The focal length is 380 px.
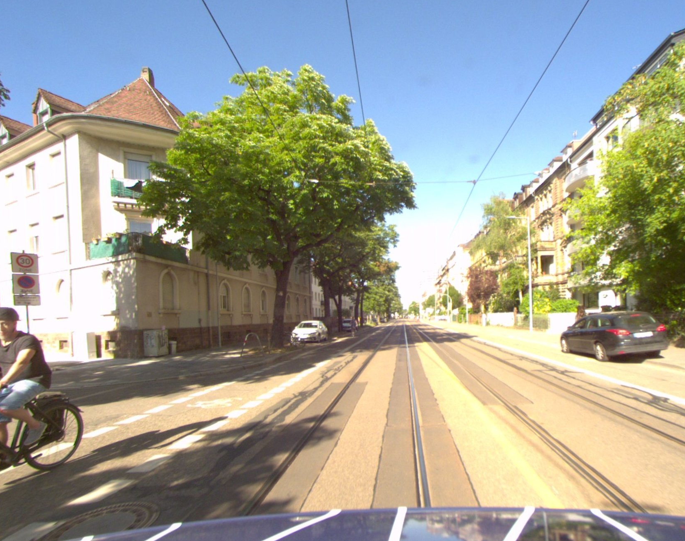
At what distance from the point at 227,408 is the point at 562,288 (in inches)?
1401

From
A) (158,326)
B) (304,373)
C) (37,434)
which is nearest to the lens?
(37,434)

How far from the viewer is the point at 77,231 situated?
18.9 meters

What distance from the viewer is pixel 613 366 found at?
9597 millimetres

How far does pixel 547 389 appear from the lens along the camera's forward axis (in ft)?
23.9

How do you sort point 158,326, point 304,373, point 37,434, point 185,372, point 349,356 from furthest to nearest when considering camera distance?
point 158,326 > point 349,356 > point 185,372 > point 304,373 > point 37,434

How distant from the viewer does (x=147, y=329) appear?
1648 cm

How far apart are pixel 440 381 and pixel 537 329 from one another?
20534 mm

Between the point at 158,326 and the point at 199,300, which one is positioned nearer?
the point at 158,326

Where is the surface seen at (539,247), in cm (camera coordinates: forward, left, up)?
(3591, -2005, 237)

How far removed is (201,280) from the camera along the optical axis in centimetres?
2082

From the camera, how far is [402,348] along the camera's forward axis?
18.6 metres

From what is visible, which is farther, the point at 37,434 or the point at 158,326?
the point at 158,326

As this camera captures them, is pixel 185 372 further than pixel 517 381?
Yes

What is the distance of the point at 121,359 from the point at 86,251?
5292 millimetres

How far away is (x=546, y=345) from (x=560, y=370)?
8.74 m

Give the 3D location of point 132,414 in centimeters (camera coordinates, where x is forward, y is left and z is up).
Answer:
(780, 401, -284)

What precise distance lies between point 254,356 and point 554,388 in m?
12.8

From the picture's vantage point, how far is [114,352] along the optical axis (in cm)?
1691

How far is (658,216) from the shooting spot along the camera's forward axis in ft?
31.5

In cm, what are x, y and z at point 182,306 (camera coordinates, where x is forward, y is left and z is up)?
(1900, 725, -179)

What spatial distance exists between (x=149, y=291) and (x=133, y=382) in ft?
19.1

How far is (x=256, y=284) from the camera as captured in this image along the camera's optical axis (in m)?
27.7
